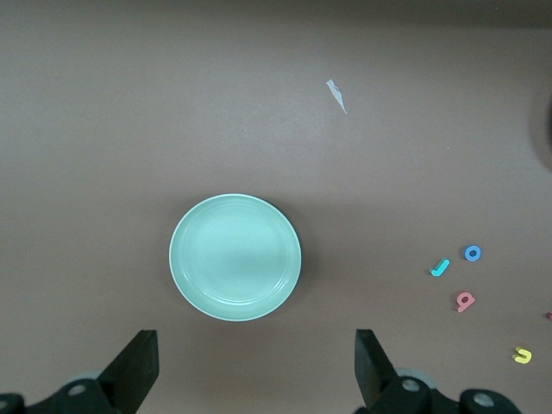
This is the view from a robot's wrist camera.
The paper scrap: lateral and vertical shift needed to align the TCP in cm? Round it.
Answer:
9cm right and 22cm up.
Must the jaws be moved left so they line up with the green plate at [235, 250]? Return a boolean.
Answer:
true
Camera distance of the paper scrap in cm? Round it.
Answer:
Roughly 48cm from the viewpoint.
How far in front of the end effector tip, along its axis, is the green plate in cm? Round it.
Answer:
About 35cm, forward only.
